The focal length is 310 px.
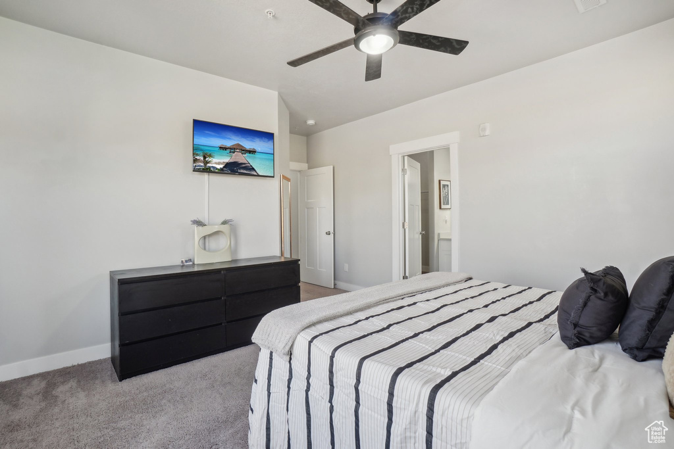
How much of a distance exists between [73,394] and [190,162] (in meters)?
2.02

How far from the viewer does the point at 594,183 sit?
2658 mm

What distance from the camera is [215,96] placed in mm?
3174

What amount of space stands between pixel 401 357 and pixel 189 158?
2786 mm

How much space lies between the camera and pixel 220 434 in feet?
5.41

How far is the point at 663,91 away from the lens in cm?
237

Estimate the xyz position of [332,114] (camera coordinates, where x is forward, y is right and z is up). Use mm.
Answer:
(4270, -59, 1517)

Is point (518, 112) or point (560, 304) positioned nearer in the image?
point (560, 304)

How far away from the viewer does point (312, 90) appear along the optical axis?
3482mm

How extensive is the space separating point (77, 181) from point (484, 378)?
3.08m

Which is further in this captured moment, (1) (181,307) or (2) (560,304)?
(1) (181,307)

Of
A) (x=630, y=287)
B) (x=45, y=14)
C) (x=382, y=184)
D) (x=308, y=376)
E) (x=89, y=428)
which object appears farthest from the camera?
(x=382, y=184)

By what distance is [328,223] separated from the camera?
16.2 ft

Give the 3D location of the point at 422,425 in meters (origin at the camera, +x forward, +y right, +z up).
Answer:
(0.89, 0.25, -0.58)

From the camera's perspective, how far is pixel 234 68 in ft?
9.86

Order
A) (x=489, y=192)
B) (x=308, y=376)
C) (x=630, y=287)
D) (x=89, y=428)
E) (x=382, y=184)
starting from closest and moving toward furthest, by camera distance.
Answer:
(x=308, y=376), (x=89, y=428), (x=630, y=287), (x=489, y=192), (x=382, y=184)

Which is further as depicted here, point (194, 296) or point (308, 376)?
point (194, 296)

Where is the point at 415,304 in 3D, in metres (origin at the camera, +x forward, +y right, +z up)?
(1.75, 0.44, -0.45)

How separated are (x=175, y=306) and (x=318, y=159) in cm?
336

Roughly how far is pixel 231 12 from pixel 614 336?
9.25 feet

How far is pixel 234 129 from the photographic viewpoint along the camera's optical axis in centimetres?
324

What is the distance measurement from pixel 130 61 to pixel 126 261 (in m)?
1.75

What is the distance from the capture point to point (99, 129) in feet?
8.43
